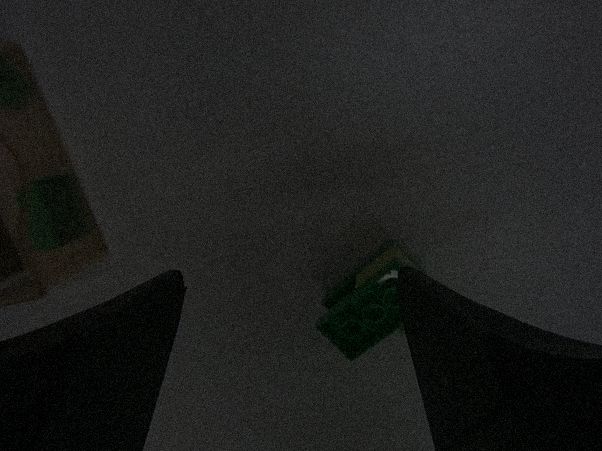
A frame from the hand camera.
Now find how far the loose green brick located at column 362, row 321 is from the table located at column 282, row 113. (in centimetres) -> 13.4
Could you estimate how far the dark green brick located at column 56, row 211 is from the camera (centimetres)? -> 24.2
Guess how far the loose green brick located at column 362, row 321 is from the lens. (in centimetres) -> 21.6
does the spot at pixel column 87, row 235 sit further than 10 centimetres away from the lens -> yes
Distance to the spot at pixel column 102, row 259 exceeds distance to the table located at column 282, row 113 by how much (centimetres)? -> 5.4
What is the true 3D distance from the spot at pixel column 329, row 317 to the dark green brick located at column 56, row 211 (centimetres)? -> 19.0
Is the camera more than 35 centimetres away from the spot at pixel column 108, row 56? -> no
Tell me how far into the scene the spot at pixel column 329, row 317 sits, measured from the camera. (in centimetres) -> 21.7
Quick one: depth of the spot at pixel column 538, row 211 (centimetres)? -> 22.0
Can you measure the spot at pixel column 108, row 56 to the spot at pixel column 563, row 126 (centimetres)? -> 27.5
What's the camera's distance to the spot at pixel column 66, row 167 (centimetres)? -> 26.0
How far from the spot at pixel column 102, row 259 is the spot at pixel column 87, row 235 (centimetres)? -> 2.2
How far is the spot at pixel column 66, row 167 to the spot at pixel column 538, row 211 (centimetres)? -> 31.2
